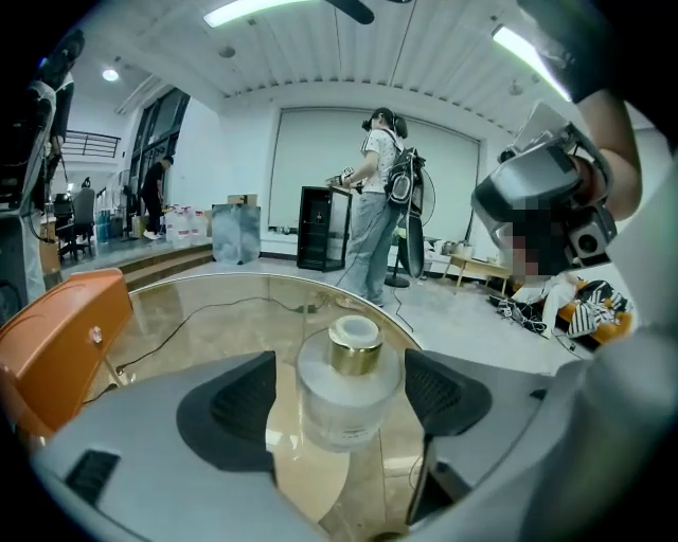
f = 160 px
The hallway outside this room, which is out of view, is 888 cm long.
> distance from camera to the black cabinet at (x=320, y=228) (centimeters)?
about 212 cm
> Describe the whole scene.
A gripper is positioned over a round table with a glass top, with an orange object at the left and a dark cable running across it. Behind the table, a person wearing a headset and a backpack stands beside a black cabinet in a large white room. Other people, containers on a raised floor and a low wooden table can be seen further around the room.
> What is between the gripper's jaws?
A frosted, clear bottle with a gold band around its neck is between the jaws.
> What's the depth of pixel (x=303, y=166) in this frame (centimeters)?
about 225 cm
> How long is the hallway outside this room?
888 cm
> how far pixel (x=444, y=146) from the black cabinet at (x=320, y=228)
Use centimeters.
about 253 cm
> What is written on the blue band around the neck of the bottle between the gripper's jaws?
The band is gold, not blue.
